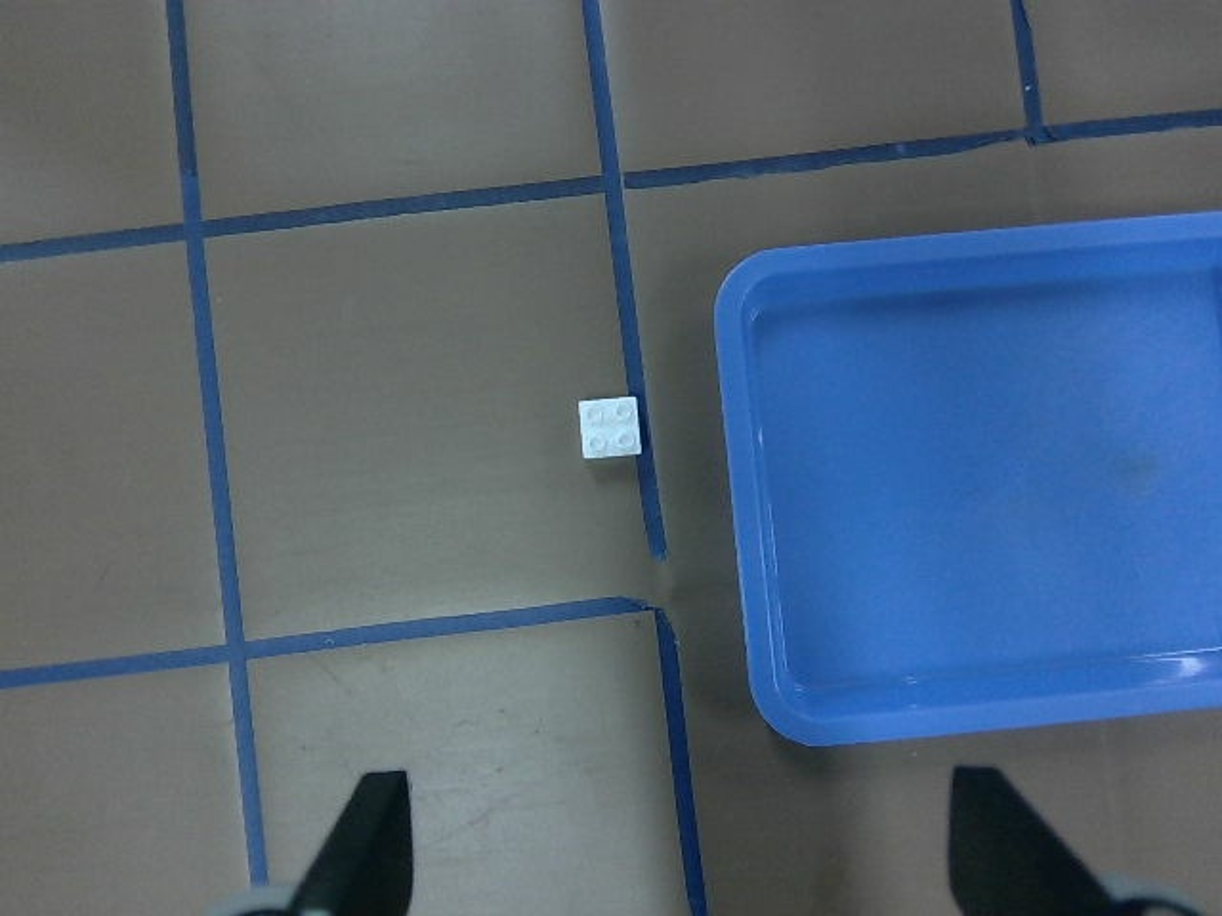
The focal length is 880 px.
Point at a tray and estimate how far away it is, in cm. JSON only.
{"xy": [974, 418], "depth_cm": 50.3}
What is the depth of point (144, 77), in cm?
51.0
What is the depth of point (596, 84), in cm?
51.2
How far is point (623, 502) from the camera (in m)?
0.502
